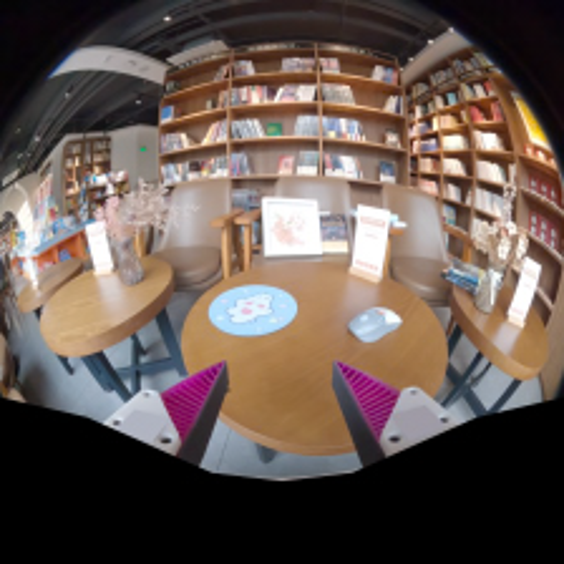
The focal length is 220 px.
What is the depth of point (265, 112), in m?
1.74
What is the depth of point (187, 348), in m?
0.37
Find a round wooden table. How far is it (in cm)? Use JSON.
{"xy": [283, 378], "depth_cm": 32.6}
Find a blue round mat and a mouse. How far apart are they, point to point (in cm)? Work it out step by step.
Blue round mat: pixel (253, 308), depth ≈ 49.8 cm
Mouse: pixel (373, 323), depth ≈ 40.1 cm
Gap across the image ≈ 24.7 cm
Depth gap = 49.8 - 40.1 = 9.7 cm
Distance = sqrt(gap across the image^2 + depth gap^2) = sqrt(24.7^2 + 9.7^2) = 26.5 cm
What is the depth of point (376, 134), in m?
1.77
